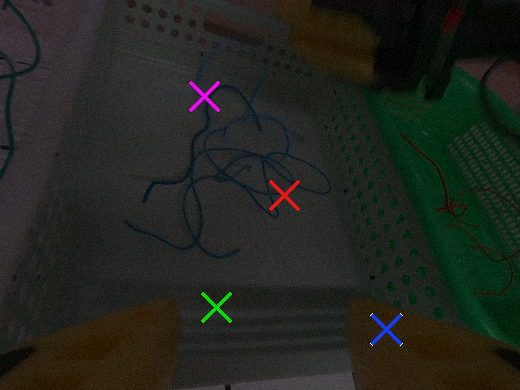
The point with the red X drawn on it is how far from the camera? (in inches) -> It's roughly 12.3 inches from the lens.
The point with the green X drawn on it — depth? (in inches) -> Somewhere near 9.0 inches.
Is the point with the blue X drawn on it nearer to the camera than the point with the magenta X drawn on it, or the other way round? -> It's the point with the blue X drawn on it.
